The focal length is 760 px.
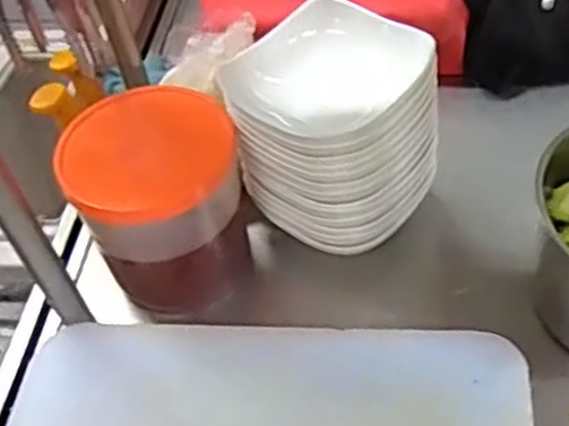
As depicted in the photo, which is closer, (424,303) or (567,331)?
(567,331)

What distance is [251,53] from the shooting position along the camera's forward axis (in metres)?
0.64

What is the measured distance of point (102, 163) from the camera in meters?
0.61

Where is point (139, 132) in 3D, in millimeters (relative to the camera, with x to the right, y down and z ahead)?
(-111, -63, 600)

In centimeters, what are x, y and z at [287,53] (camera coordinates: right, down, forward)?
(0.3, -13.5, 63.8)

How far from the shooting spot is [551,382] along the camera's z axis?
612mm

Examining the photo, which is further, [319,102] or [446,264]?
[446,264]

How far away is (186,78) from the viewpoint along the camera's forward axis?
759 mm

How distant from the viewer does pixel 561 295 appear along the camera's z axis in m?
0.60

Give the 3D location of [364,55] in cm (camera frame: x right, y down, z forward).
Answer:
(6.7, -13.1, 62.3)

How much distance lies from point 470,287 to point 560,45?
317mm

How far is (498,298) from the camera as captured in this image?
0.67 metres

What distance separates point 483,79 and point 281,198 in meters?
0.30

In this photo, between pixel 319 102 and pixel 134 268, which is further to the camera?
pixel 134 268

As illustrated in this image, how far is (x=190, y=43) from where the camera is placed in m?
0.75

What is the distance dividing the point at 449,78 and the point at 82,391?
1.647 ft

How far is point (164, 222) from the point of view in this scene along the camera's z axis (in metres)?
0.62

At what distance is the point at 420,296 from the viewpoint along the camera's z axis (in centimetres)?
69.4

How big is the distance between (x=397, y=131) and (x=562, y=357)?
241 millimetres

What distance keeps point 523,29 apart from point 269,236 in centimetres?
35.4
